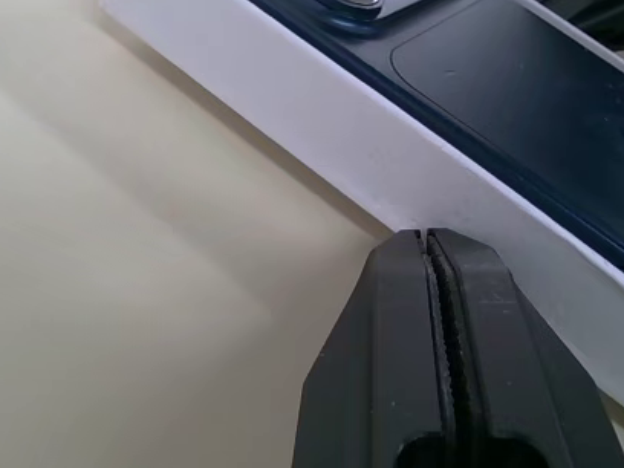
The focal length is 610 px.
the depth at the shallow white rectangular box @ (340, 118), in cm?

9.9 centimetres

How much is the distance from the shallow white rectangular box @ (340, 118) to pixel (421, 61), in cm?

1.9 centimetres

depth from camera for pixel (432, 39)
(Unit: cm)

11.1 centimetres

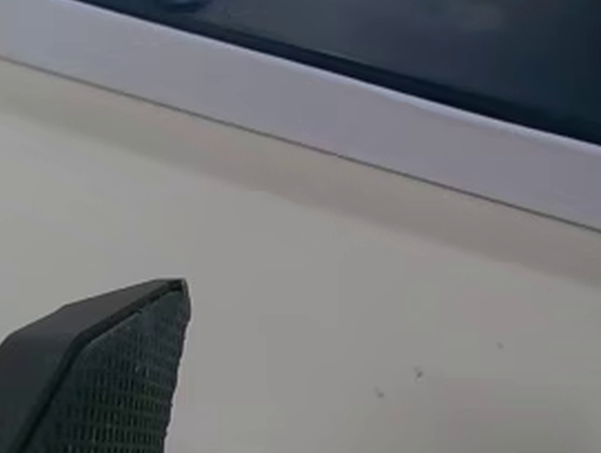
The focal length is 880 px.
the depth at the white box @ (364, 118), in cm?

18.8 centimetres

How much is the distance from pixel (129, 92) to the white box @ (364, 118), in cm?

5.8 centimetres

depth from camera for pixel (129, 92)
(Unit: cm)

21.0 centimetres

